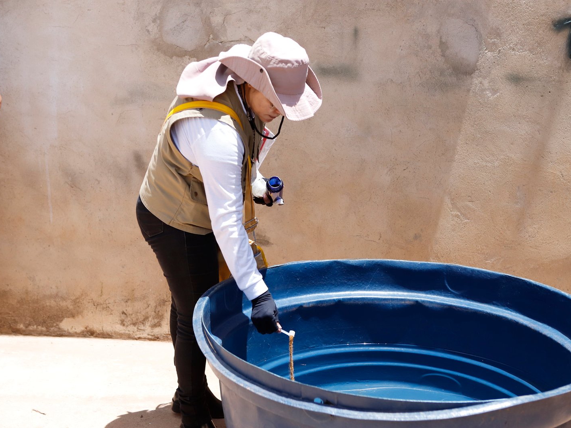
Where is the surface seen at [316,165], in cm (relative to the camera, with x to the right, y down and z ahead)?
(15, -24, 297)

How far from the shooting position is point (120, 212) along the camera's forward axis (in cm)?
310

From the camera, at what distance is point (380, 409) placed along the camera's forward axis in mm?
1251

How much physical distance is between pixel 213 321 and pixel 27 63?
1848 millimetres

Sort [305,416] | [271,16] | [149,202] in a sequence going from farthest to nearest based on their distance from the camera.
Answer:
[271,16] > [149,202] > [305,416]

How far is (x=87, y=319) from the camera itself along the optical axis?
3.25 meters

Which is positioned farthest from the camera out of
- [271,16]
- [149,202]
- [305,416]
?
[271,16]

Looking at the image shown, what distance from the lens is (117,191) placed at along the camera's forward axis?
10.1 feet

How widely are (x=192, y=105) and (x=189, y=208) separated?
0.34 m

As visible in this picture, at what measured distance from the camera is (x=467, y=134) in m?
2.87

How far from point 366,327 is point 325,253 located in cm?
88

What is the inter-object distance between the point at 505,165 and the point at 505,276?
100cm

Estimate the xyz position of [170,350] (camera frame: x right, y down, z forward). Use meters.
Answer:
(-0.60, 0.71, 3.16)

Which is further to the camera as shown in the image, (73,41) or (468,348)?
(73,41)

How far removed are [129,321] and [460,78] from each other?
209cm

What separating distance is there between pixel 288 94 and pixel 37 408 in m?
1.72

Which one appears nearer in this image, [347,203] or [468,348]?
[468,348]

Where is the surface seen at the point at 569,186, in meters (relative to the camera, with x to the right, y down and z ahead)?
(1.37, -0.13, 2.88)

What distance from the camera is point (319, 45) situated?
2864 millimetres

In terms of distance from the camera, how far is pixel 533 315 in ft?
6.52

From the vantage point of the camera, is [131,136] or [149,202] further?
[131,136]

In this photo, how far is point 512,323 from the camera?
6.54 feet

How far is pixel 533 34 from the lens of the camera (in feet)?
9.04
